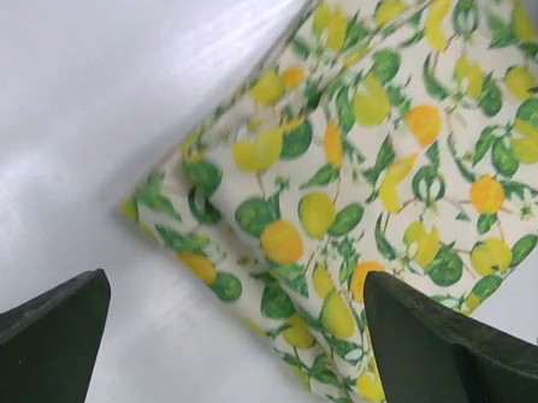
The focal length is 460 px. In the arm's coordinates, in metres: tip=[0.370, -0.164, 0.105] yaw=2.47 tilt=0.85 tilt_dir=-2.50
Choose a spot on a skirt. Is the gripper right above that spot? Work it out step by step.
Skirt: pixel (395, 163)
Going straight down, the gripper lands at: (199, 250)
Error right in the image ≈ 0.102 m
Error up in the image ≈ 0.040 m
Image right, in the arm's axes = (cos(yaw), sin(yaw)) = (cos(2.47), sin(2.47)) = (-0.783, 0.622)
Image up, in the arm's axes = (-sin(yaw), cos(yaw)) = (-0.622, -0.783)
Move = error right · image right + error up · image up = 0.102 · (-0.783, 0.622) + 0.040 · (-0.622, -0.783) = (-0.105, 0.032) m
Target = tip + move = (0.370, -0.164) + (-0.105, 0.032) = (0.265, -0.132) m
Distance to move = √((-0.105)² + 0.032²) = 0.110 m
Lined up (within 0.02 m)? 0.110 ≥ 0.02, so no
